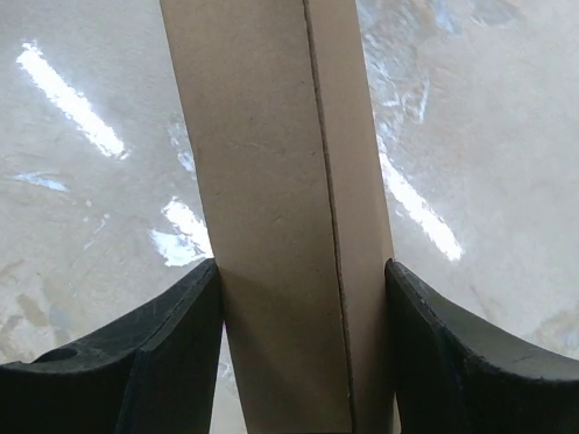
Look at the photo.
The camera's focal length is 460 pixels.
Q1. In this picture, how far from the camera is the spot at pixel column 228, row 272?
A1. ~13.3 centimetres

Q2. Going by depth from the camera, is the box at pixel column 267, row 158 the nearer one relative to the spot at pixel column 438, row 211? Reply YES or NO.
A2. YES

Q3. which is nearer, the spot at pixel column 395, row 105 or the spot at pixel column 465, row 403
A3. The spot at pixel column 465, row 403

